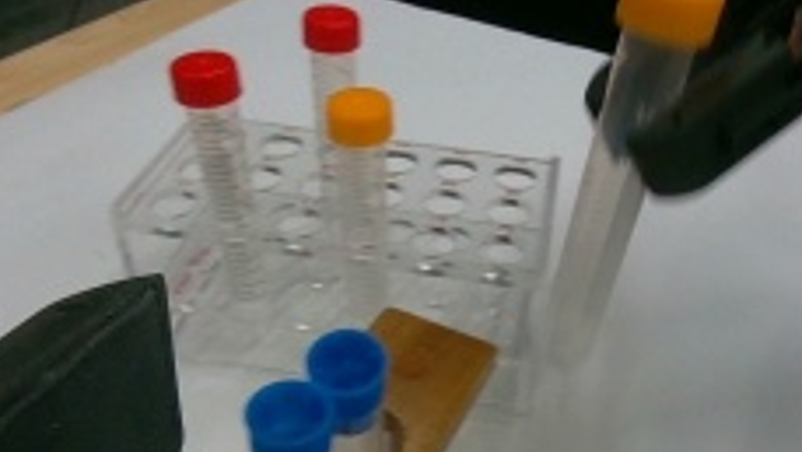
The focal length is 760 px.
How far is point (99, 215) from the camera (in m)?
0.380
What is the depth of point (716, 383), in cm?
32.1
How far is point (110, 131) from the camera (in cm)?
44.1
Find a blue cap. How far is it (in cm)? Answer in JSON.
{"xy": [344, 355], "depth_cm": 15.6}
